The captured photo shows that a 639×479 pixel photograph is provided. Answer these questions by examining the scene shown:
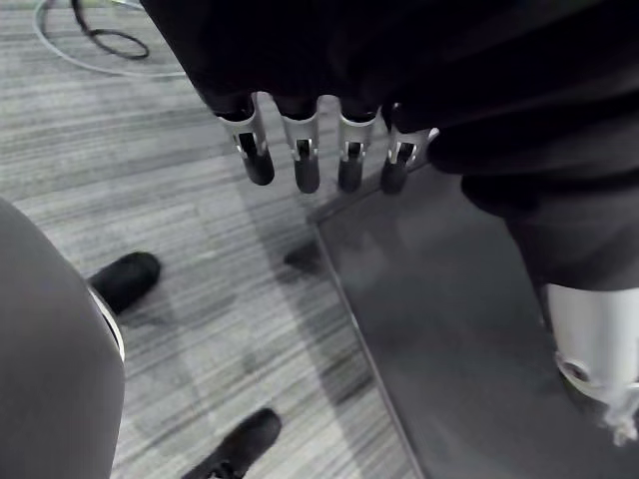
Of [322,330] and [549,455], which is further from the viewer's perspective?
[322,330]

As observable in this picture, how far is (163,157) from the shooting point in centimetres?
59.7

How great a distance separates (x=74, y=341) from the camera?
0.17 metres

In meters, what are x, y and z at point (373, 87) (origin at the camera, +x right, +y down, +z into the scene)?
(0.010, -0.036, 0.067)

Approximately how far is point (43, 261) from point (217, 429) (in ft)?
1.65

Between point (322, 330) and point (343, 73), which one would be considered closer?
point (343, 73)

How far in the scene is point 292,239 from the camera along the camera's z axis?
688mm

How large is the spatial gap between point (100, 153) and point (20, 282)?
1.686 feet

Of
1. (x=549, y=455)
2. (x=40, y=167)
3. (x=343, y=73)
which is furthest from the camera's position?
(x=40, y=167)

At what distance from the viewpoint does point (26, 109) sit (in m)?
0.52

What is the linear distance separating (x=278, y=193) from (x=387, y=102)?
0.64m

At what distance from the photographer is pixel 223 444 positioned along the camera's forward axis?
0.56 meters

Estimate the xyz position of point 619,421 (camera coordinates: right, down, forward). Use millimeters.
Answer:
(115, 68, 117)

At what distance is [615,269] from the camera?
0.07 metres

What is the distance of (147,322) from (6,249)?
433 millimetres

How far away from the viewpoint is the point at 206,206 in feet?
2.02

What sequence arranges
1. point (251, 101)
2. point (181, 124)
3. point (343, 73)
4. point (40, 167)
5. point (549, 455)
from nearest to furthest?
point (343, 73)
point (251, 101)
point (549, 455)
point (40, 167)
point (181, 124)

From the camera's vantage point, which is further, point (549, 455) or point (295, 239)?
point (295, 239)

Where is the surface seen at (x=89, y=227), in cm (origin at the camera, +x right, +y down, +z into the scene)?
(-41.6, -3.7, 52.8)

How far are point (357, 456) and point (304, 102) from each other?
77.2 cm

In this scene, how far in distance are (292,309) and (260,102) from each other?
0.49 meters

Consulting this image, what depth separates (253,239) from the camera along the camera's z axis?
0.65 m

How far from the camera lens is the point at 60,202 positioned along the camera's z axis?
517 millimetres
